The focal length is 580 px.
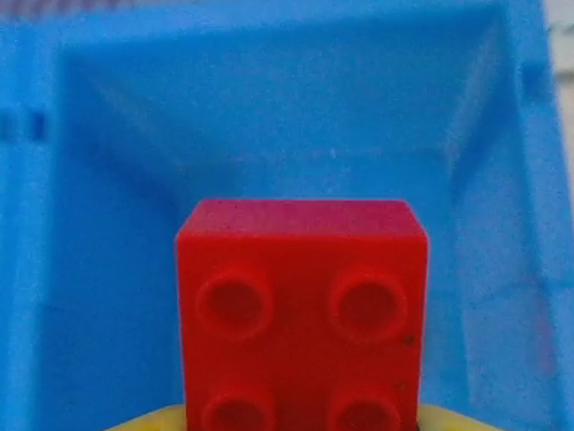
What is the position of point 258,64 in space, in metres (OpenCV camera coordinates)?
(-0.009, -0.050, 0.192)

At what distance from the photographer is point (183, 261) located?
69 millimetres

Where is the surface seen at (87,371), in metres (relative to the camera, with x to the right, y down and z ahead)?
(-0.062, 0.048, 0.179)

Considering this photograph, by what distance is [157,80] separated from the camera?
0.198 m

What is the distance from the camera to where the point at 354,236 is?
68 mm

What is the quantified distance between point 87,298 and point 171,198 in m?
0.087

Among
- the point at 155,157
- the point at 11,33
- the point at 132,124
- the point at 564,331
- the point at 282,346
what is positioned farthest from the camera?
the point at 155,157

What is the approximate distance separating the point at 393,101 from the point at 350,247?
0.523ft

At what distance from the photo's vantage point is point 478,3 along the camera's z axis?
16.3 centimetres

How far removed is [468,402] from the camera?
0.779 feet

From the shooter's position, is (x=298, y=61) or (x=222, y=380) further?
(x=298, y=61)

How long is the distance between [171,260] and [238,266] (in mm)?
194

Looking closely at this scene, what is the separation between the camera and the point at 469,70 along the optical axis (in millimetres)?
195

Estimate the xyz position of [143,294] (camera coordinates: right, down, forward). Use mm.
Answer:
(-55, 31, 224)

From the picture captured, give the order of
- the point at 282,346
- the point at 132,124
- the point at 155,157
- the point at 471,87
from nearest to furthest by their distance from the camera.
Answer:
the point at 282,346
the point at 471,87
the point at 132,124
the point at 155,157

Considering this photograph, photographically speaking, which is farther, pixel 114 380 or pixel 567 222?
pixel 114 380

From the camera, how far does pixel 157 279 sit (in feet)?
0.784

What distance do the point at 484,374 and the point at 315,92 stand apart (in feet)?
0.406

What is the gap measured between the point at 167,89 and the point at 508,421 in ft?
0.532

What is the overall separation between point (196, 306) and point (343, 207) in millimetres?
24

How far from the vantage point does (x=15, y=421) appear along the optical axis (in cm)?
15.0

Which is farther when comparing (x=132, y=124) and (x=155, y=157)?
(x=155, y=157)

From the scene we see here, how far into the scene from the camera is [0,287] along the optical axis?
0.161 metres
